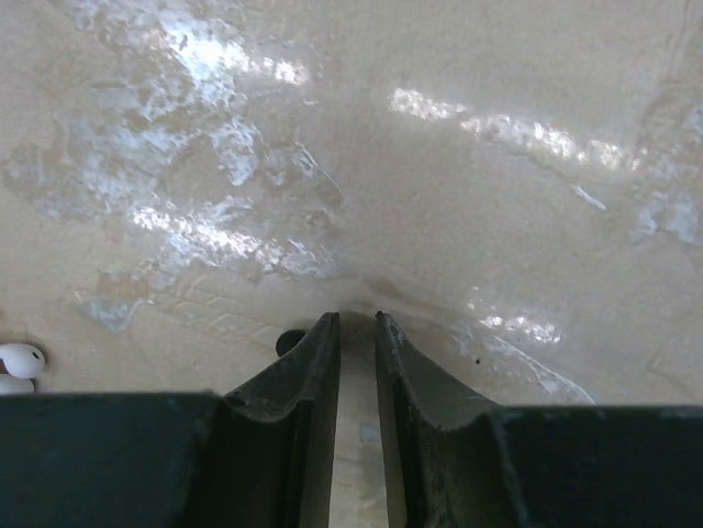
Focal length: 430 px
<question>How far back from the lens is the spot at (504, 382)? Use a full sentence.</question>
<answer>From the viewpoint of this photo, the spot at (504, 382) is 151 millimeters away.</answer>
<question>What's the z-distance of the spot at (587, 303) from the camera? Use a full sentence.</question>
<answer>The distance between the camera and the spot at (587, 303) comes out to 141 millimeters.</answer>
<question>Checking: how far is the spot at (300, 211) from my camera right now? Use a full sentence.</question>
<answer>The estimated depth of the spot at (300, 211) from the camera is 146 millimeters.</answer>
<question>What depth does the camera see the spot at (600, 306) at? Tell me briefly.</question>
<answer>The spot at (600, 306) sits 141 millimeters from the camera.</answer>
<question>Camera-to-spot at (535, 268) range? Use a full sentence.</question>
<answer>From where the picture was taken, the spot at (535, 268) is about 140 millimeters away.</answer>
